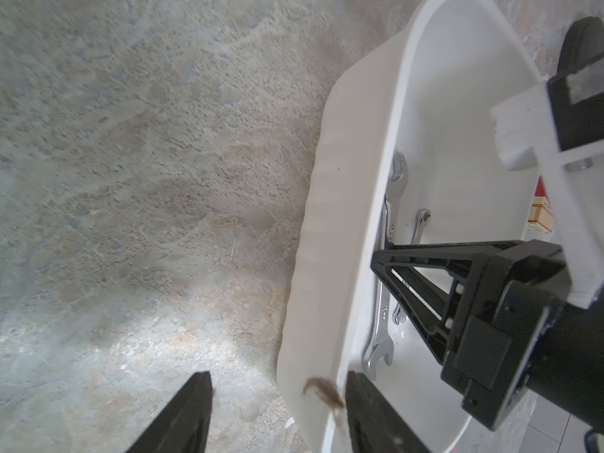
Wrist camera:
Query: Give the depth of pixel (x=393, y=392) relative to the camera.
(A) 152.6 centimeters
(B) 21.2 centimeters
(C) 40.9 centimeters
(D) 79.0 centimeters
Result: (B) 21.2 centimeters
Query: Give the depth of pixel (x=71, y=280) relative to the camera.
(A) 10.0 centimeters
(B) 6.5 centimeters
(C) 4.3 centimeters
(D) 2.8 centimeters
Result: (A) 10.0 centimeters
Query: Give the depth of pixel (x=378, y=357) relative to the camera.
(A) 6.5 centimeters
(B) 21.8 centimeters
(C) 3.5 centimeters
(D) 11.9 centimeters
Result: (B) 21.8 centimeters
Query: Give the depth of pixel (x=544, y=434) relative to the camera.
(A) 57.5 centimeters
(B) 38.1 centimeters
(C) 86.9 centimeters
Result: (A) 57.5 centimeters
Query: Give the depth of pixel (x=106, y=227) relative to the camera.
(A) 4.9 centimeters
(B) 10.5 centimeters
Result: (B) 10.5 centimeters
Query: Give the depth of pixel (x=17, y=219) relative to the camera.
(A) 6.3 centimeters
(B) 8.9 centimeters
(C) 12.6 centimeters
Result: (B) 8.9 centimeters
